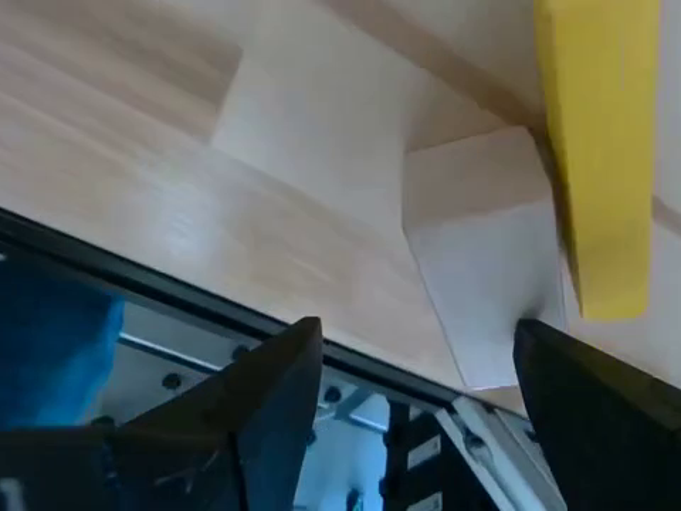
Input: Compute the up-down displacement of the pale wood block @ (480,229) from the gripper's pointing axis in the gripper's frame.
(A) up 1.2 inches
(B) down 1.2 inches
Output: A
Input: Which ways, and how much each, should the gripper shift so its fingertips land on the yellow bar @ (596,34)?
(A) right 0.7 inches, then up 2.4 inches, then back 1.1 inches
(B) right 0.7 inches, then down 2.4 inches, then back 1.1 inches
Output: A
Input: To get my fingers lined up with the pale wood block @ (480,229), which way and how far do I move sideways?
Output: Right 0.3 inches
